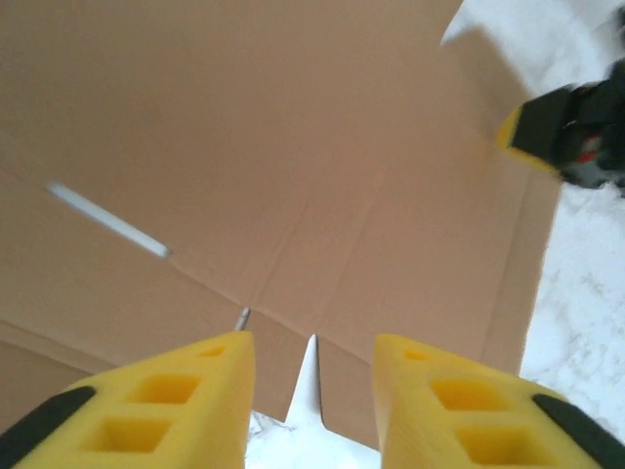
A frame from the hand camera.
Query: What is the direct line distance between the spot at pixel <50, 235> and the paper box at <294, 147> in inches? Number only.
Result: 5.3
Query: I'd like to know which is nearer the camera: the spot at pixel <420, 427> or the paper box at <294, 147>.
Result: spot at pixel <420, 427>
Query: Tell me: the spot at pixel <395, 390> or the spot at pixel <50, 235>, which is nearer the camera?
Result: spot at pixel <395, 390>
